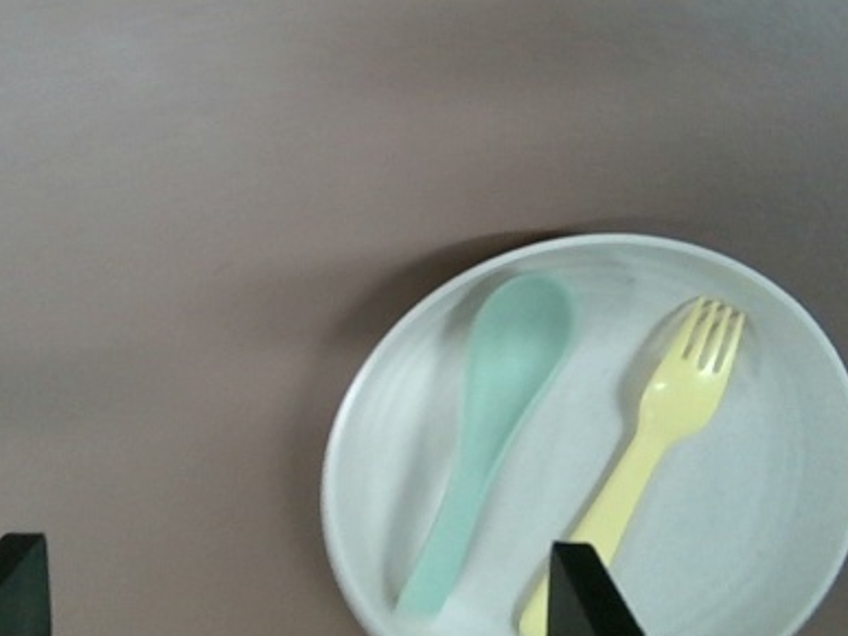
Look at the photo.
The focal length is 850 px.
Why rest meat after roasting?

Resting lets the juices settle back through the meat, so less runs out when it is cut.

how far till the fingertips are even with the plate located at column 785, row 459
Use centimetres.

Approximately 16.8 cm.

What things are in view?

A plate, a spoon, a fork and dark gripper fingers

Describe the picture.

A pale green spoon and a yellow fork lie on a round white plate on a brownish-grey surface, with dark gripper fingers at the bottom edge.

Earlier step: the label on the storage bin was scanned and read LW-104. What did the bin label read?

LW-104

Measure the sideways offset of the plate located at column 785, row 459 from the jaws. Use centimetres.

Right 18.1 cm.

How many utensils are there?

Two

